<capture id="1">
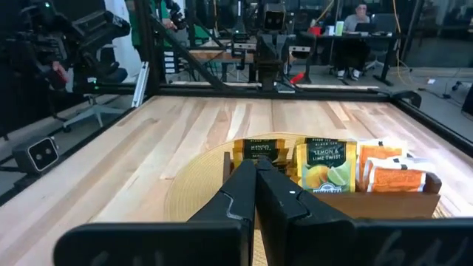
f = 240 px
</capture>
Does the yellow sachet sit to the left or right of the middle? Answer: Right.
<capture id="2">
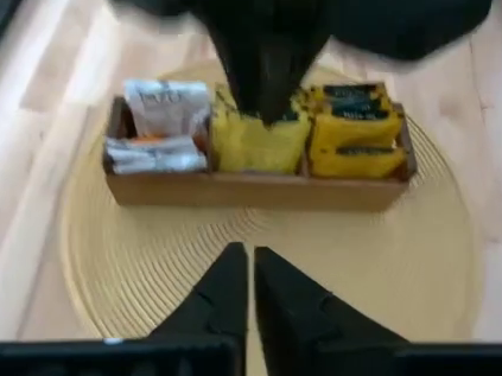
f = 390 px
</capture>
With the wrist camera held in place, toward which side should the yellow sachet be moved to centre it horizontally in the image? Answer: Left.
